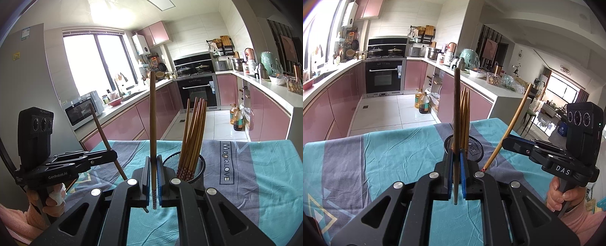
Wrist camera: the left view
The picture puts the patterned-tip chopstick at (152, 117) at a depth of 10.9 cm.
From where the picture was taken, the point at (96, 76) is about 151.6 cm away.
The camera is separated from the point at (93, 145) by 80.6 cm.
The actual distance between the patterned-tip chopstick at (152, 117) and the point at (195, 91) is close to 233.5 cm.
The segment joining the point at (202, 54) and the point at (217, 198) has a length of 275.4 cm.
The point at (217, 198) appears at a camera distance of 5.7 cm.
